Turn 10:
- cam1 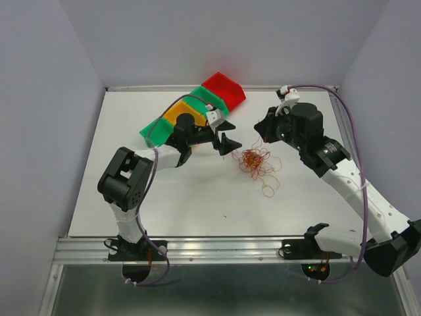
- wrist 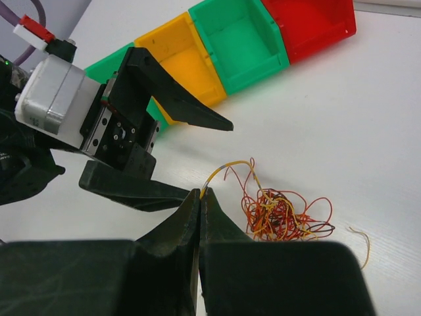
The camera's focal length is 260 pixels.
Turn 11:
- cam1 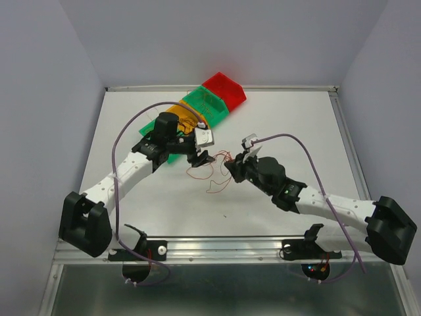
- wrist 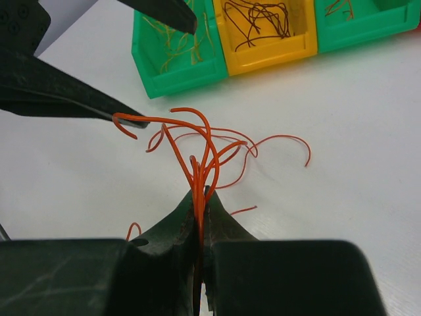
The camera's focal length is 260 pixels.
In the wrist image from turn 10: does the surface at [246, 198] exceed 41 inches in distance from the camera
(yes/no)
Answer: No
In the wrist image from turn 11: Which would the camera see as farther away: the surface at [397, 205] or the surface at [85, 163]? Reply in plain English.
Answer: Between the surface at [85, 163] and the surface at [397, 205], the one that lies farther from the camera is the surface at [85, 163].
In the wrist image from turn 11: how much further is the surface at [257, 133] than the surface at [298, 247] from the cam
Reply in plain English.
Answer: The extra depth of the surface at [257, 133] over the surface at [298, 247] is 12.0 inches.
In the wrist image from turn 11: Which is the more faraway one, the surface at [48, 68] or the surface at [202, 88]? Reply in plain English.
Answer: When the surface at [48, 68] and the surface at [202, 88] are compared by camera distance, the farther is the surface at [202, 88].
